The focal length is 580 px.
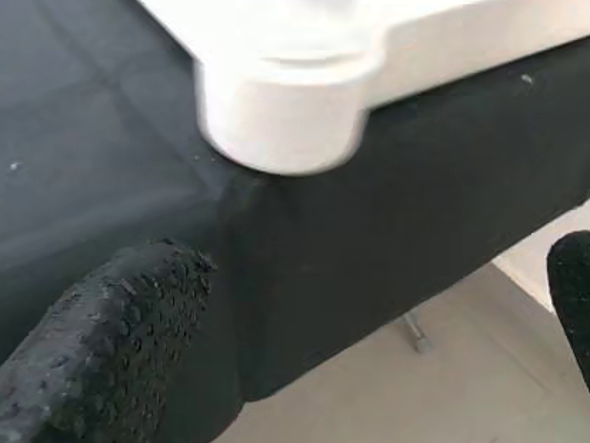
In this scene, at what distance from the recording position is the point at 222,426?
239 mm

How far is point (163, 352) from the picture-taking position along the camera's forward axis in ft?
0.274

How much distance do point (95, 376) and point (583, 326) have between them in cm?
7.0

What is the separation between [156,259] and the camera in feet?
0.292

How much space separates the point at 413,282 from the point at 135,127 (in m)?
0.143

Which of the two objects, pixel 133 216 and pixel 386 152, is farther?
pixel 386 152

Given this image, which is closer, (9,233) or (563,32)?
(9,233)

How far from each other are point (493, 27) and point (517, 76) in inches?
1.23

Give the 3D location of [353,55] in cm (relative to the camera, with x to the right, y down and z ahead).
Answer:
(1.7, -4.7, 16.5)

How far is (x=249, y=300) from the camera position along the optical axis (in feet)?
0.685

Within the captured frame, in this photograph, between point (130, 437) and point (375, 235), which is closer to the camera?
point (130, 437)

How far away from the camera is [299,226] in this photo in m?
0.204

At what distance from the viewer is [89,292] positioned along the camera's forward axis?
77 millimetres

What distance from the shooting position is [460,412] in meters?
0.862

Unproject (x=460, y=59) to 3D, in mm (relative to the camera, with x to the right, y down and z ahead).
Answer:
(66, -64, 226)

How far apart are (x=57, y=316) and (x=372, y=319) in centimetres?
20.5

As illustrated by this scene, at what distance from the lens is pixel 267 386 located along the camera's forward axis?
244 millimetres

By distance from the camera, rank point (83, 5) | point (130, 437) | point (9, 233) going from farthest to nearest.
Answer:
1. point (83, 5)
2. point (9, 233)
3. point (130, 437)

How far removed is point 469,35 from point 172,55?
0.117 metres

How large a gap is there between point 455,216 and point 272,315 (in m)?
0.097

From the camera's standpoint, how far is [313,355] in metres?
0.252

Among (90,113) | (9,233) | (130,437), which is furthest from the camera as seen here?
(90,113)

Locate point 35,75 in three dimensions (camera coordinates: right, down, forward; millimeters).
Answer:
(-93, -53, 214)
